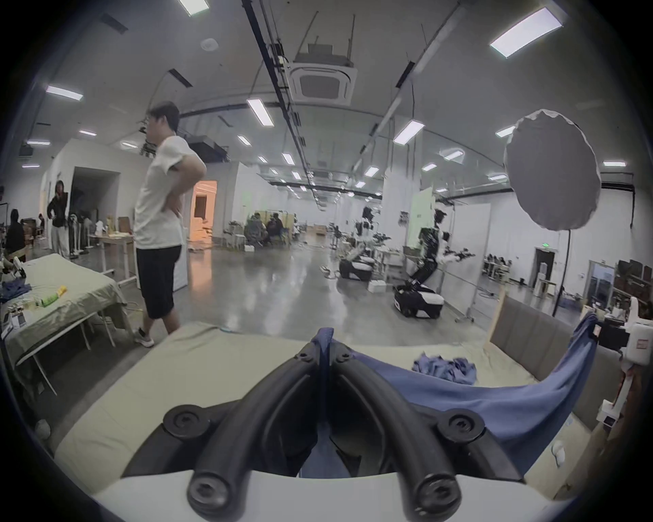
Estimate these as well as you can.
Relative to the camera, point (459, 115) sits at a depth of 12 feet.
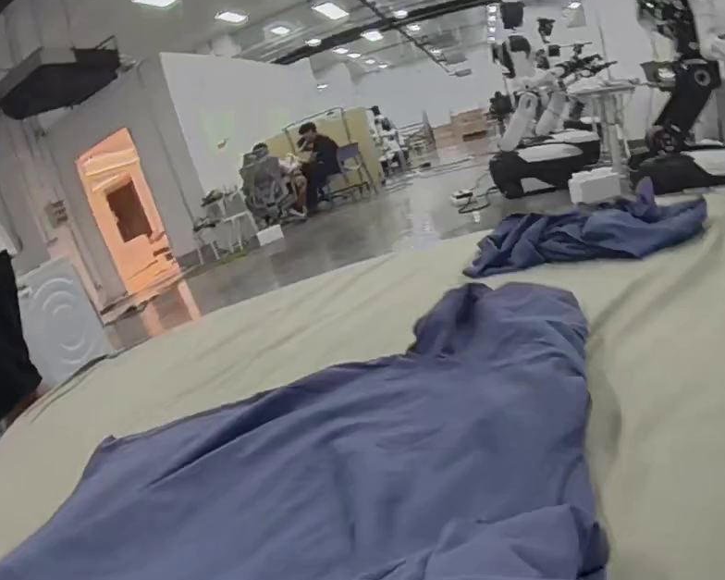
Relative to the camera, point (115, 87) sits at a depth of 23 feet.
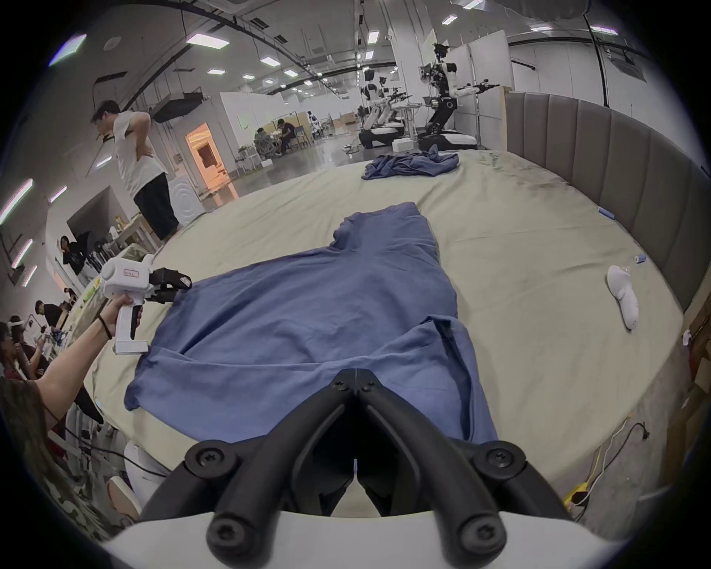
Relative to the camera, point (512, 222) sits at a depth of 1 foot.
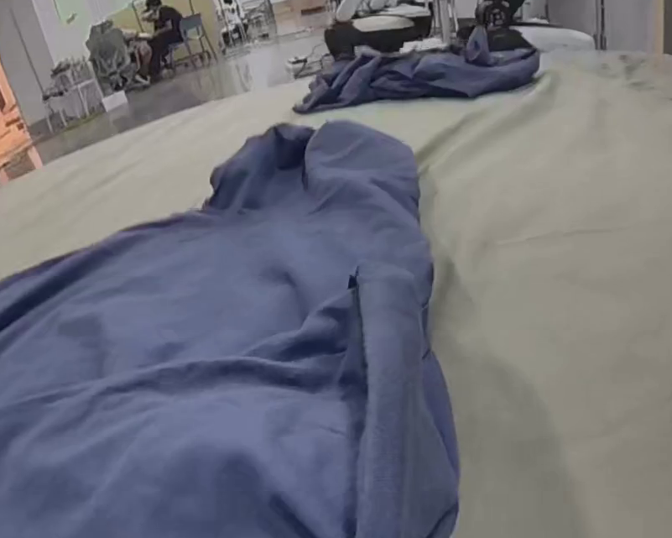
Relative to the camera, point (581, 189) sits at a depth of 1 foot.
